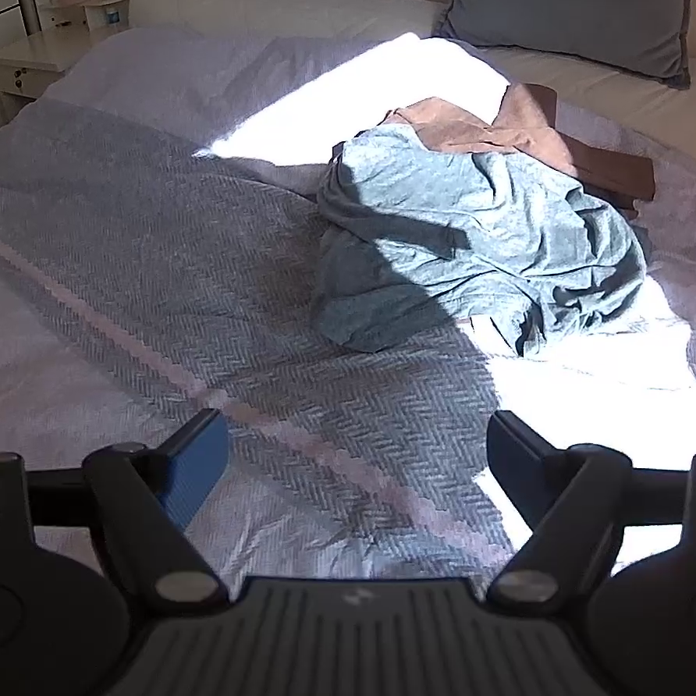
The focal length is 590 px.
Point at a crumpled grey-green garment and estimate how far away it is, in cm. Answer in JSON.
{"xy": [471, 242], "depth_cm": 55.7}
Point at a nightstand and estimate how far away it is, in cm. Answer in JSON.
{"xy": [31, 62], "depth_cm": 136.4}
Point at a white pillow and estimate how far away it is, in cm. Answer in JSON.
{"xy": [291, 8], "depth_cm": 99.3}
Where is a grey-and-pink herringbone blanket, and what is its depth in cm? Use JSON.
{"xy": [120, 265], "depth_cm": 74.9}
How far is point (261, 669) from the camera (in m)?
0.048
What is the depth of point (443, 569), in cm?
42.7
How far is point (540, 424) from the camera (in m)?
0.470
